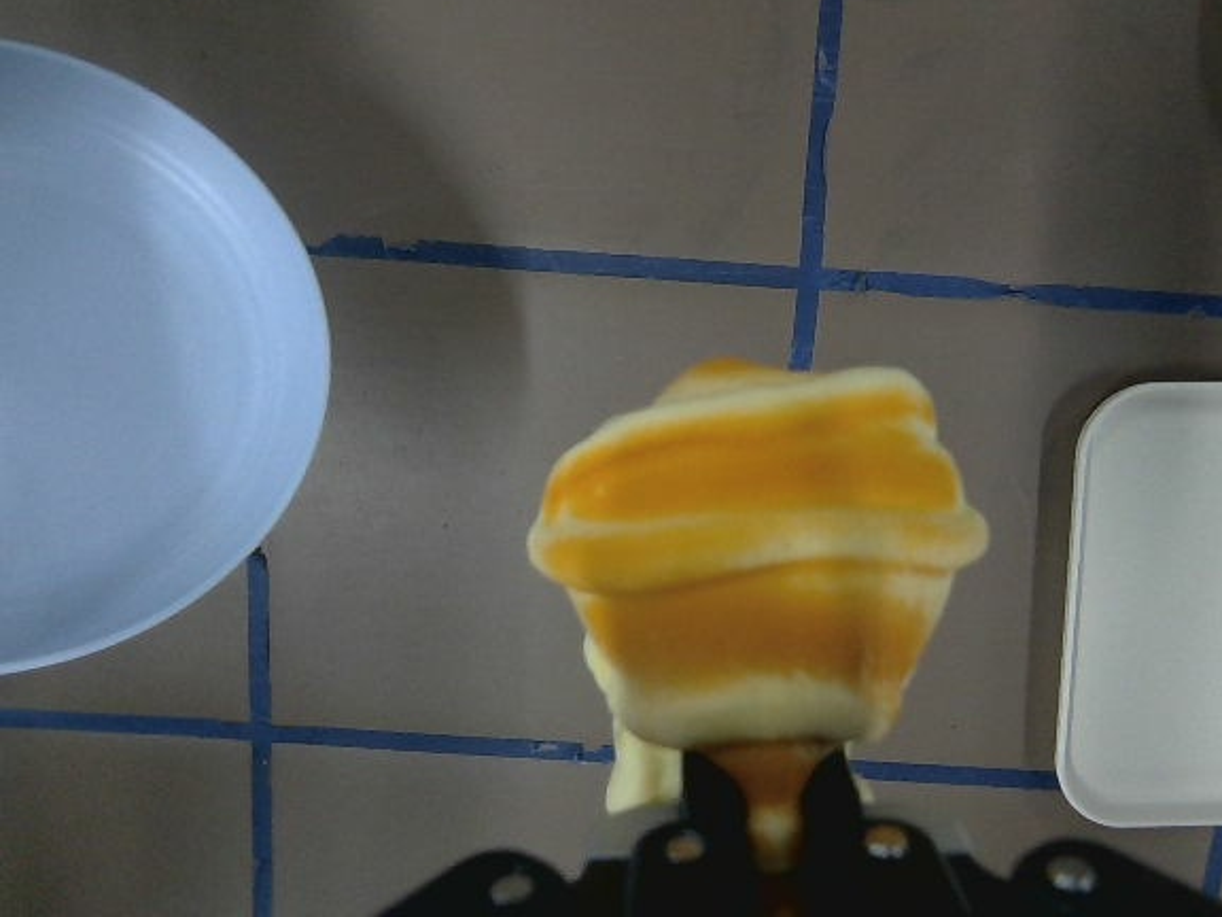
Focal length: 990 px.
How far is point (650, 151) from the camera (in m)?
0.432
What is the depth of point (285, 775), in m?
0.489
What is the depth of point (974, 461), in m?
0.460
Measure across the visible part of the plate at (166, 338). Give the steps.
Physical span: about 20.6 cm
Edge pixels: (164, 100), (164, 618)
Span in pixels = 618 - 100 = 518 px
